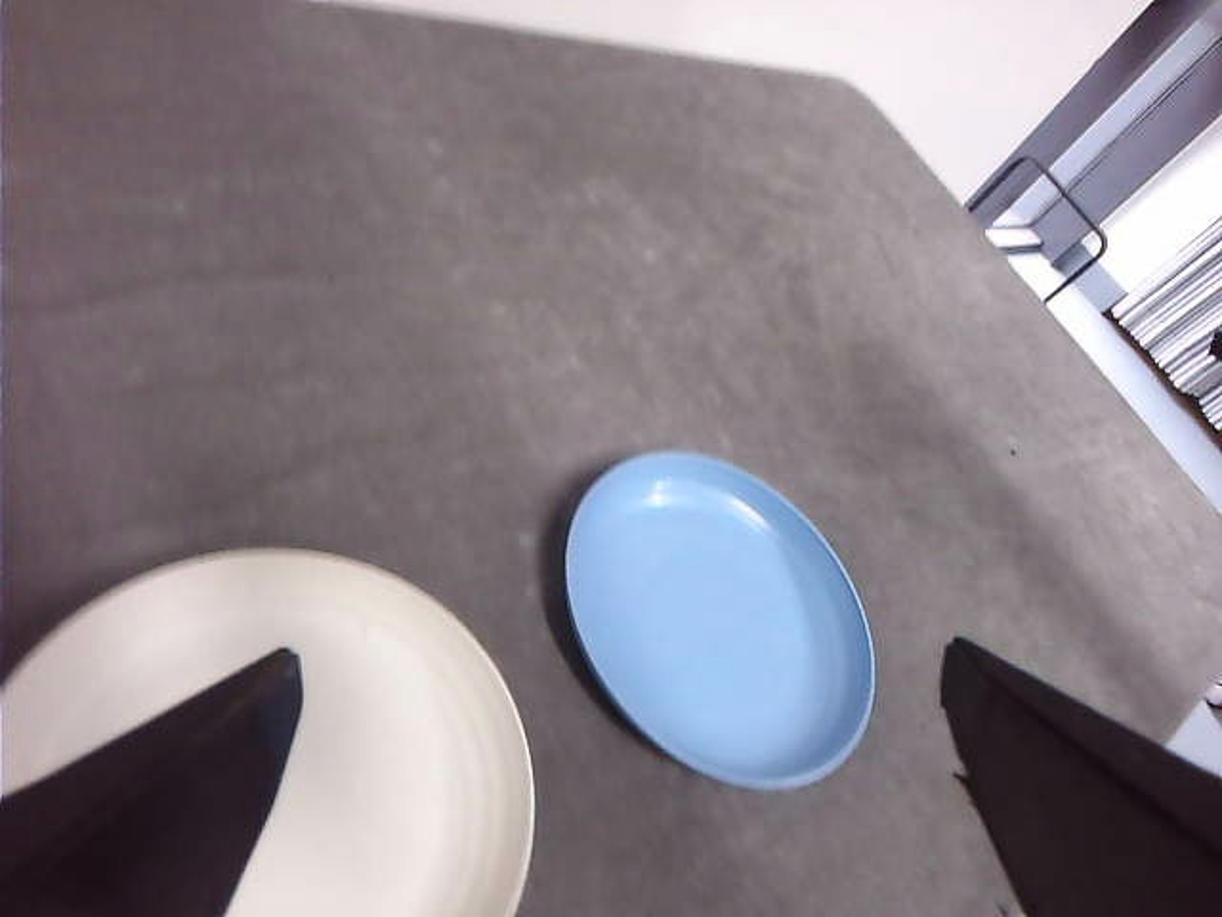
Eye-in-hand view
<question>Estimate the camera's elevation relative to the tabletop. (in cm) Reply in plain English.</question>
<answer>It's 37.9 cm up.</answer>
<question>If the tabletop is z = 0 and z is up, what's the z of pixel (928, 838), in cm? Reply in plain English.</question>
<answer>Its height is 0.0 cm.</answer>
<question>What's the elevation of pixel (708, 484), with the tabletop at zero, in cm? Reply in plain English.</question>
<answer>Its height is 1.5 cm.</answer>
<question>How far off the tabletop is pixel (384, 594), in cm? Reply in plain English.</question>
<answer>Its height is 1.6 cm.</answer>
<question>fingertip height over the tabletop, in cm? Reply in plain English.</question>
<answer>I'd estimate 27.7 cm.</answer>
